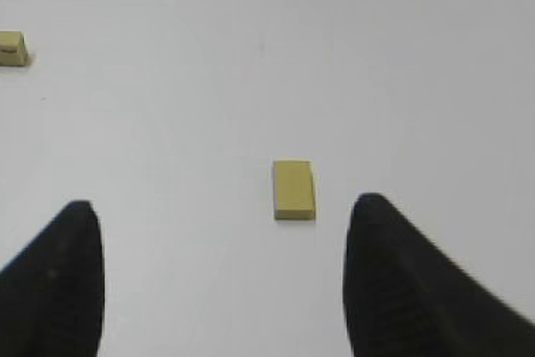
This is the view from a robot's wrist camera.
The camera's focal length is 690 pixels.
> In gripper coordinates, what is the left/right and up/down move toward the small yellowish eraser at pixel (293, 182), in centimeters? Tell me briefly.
You'd move 3.9 centimetres to the right and 11.9 centimetres down.
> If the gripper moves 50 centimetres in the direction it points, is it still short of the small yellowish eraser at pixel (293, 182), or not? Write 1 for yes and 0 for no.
0
